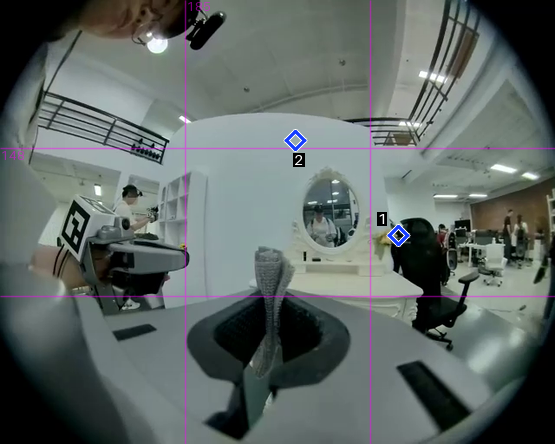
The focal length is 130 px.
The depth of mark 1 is 0.767 m.
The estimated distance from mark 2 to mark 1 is 1.265 m.
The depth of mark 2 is 1.204 m.
